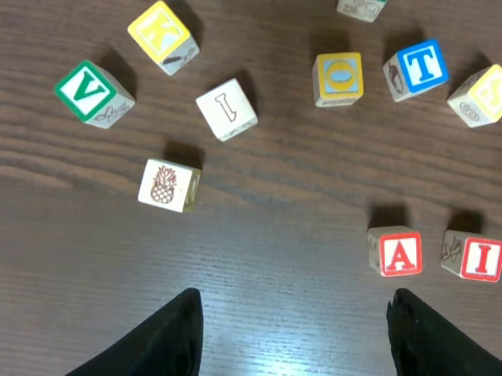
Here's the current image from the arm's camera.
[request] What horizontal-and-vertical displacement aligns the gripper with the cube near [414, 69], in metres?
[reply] Translate 0.083 meters to the right and 0.044 meters up.
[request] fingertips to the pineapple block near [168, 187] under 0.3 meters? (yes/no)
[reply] yes
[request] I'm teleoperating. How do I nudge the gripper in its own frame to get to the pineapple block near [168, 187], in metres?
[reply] Using the gripper's own axes, the move from the fingertips to the pineapple block near [168, 187] is 0.081 meters to the left, 0.026 meters down and 0.130 meters forward.
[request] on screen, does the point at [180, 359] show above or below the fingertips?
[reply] In the camera image, the point at [180, 359] is below the fingertips.
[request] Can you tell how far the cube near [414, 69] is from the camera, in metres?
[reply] The depth is 0.230 meters.
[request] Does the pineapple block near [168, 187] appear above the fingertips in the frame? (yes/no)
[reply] Yes.
